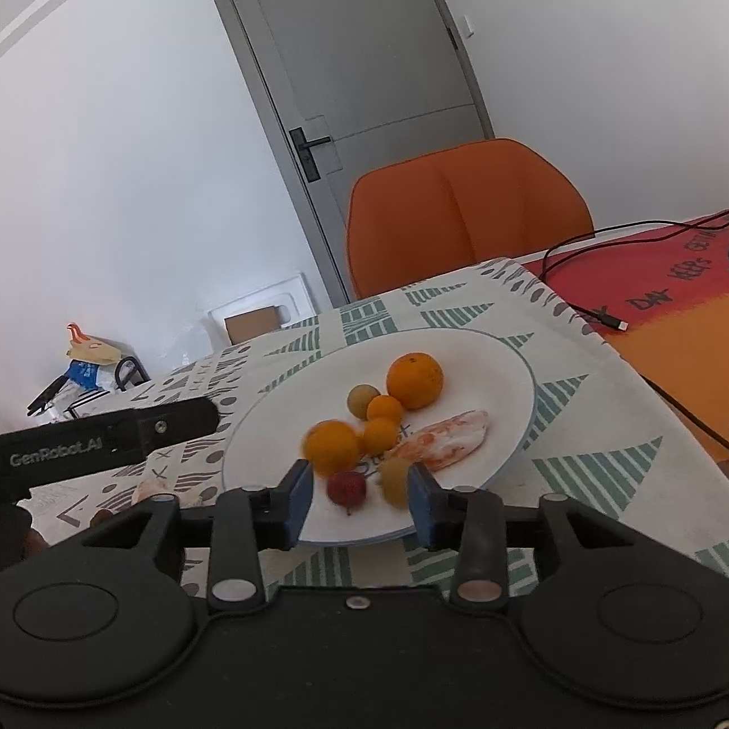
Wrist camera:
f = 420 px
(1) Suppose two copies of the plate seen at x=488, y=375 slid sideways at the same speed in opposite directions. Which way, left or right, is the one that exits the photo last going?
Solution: Left.
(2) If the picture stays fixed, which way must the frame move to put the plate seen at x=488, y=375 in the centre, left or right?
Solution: Right.
